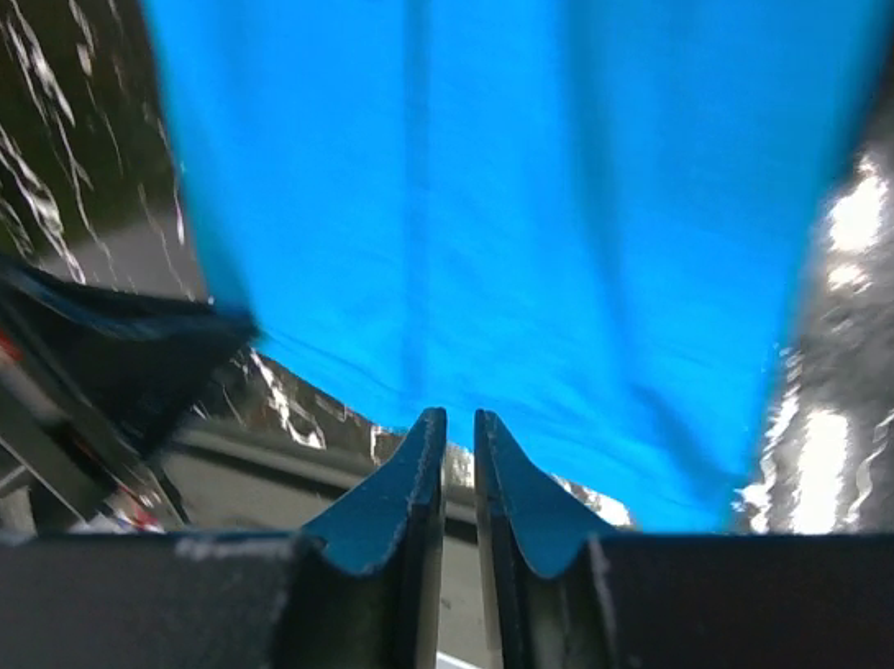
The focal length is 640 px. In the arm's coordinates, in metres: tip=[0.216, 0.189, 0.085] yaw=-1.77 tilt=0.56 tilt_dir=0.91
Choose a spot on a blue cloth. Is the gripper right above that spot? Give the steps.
Blue cloth: pixel (515, 177)
Spot straight below the gripper: (575, 282)
Gap right in the image ≈ -0.020 m
Gap up in the image ≈ 0.031 m
Image right, in the arm's axes = (cos(yaw), sin(yaw)) = (cos(-1.77), sin(-1.77)) = (-0.198, -0.980)
Image up, in the arm's axes = (-sin(yaw), cos(yaw)) = (0.980, -0.198)
Move = gap right · image right + gap up · image up = -0.020 · (-0.198, -0.980) + 0.031 · (0.980, -0.198) = (0.034, 0.013) m
Target = tip + move = (0.216, 0.189) + (0.034, 0.013) = (0.250, 0.202) m
Distance to move = √(0.034² + 0.013²) = 0.036 m
Lined up (within 0.02 m)? 0.036 ≥ 0.02, so no
